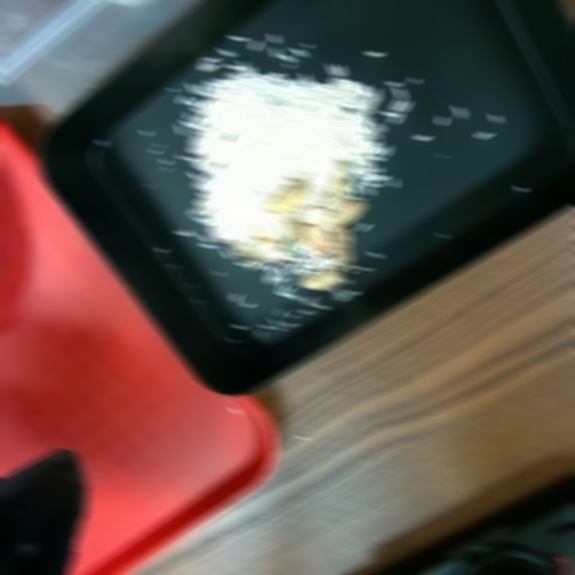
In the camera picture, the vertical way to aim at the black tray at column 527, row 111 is up.
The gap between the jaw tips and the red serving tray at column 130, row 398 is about 31.1 centimeters.
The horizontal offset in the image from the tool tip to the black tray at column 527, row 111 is 10.8 centimeters to the right.
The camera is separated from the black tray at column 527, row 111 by 29.0 centimeters.
